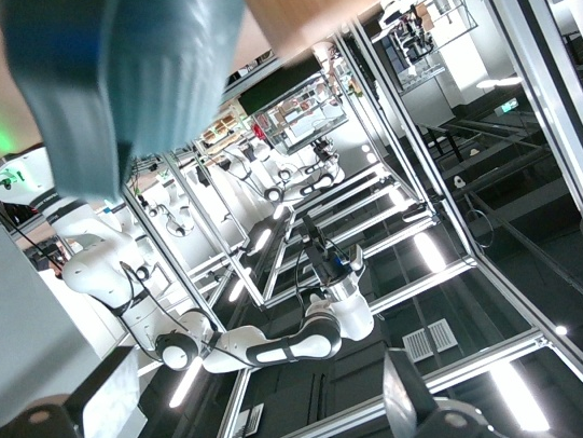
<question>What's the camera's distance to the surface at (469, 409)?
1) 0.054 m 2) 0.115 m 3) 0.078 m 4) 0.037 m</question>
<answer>2)</answer>
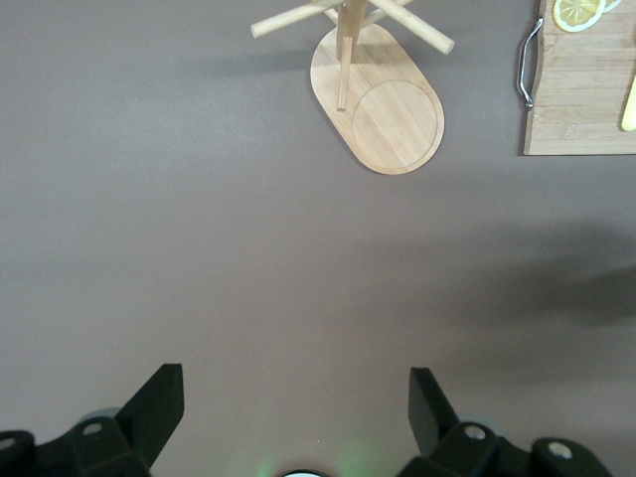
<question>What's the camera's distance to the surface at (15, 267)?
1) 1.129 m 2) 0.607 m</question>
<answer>2)</answer>
